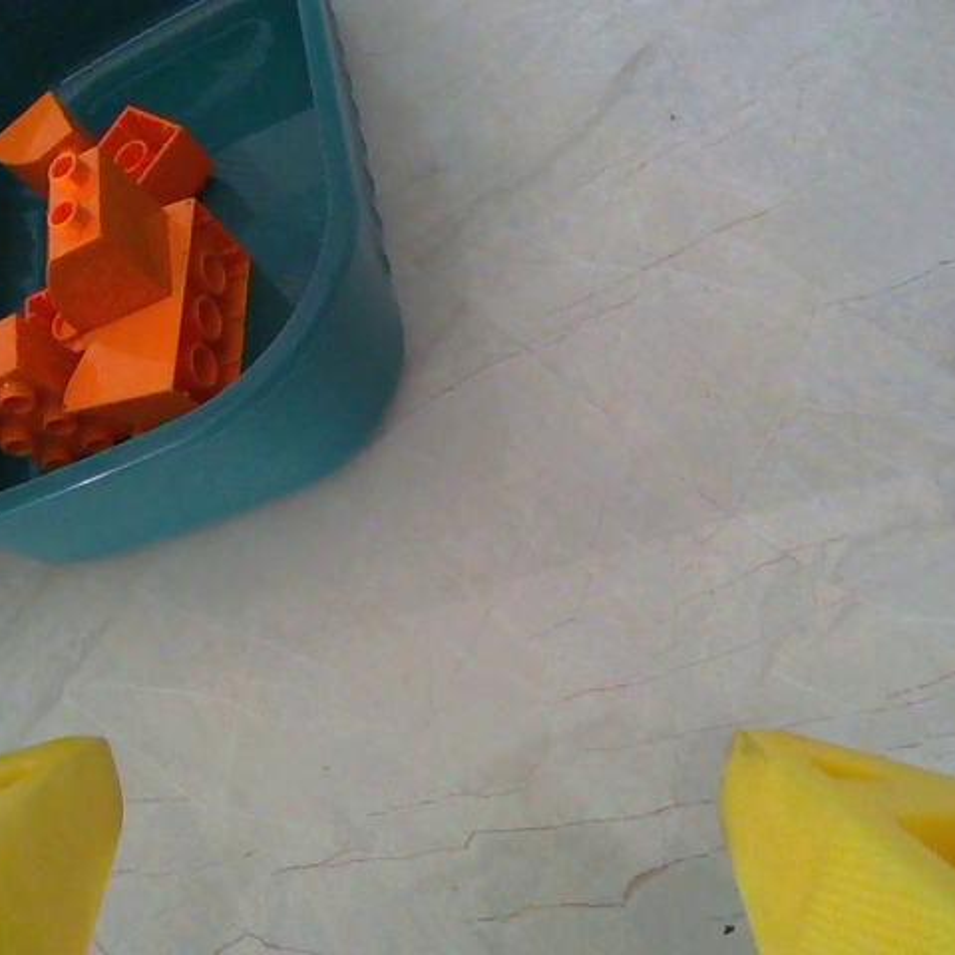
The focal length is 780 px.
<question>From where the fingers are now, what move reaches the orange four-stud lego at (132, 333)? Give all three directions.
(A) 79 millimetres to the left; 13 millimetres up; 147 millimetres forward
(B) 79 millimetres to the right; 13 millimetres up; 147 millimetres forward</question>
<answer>A</answer>
